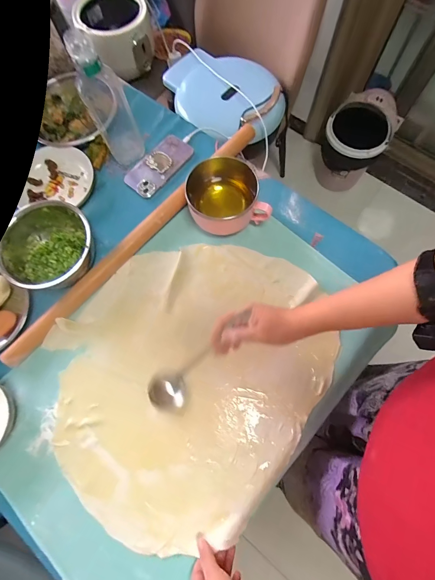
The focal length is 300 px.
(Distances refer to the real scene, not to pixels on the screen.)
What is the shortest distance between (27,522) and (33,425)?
143 mm

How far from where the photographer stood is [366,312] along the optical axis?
348 mm

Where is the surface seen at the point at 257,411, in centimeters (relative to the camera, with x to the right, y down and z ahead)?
(7.0, 21.2, 51.9)

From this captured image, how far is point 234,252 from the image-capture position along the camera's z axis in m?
0.600

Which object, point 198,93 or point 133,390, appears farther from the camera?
point 198,93

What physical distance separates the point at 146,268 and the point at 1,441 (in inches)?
15.12

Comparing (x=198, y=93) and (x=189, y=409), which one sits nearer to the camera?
(x=189, y=409)

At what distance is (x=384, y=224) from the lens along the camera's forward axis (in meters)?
1.574

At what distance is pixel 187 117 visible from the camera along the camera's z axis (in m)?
1.022

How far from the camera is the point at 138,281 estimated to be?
22.93 inches

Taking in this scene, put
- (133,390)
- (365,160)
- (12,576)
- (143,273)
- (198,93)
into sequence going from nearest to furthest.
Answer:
(133,390), (143,273), (12,576), (198,93), (365,160)

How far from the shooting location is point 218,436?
0.504 meters

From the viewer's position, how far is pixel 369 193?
1.524m

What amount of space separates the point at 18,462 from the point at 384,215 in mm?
1740

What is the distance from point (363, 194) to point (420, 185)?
0.252 m

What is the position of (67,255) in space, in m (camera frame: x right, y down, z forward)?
(-0.302, -0.070, 0.600)

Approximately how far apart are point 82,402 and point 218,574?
331mm

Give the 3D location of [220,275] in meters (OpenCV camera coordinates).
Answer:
(0.006, -0.030, 0.588)

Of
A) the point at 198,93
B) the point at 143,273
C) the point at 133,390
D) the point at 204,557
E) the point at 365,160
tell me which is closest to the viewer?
the point at 204,557

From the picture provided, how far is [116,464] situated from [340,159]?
4.403ft

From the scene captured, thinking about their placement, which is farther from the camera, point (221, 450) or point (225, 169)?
point (225, 169)

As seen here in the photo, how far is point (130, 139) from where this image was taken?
683 mm

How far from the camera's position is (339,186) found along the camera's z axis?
152.9cm
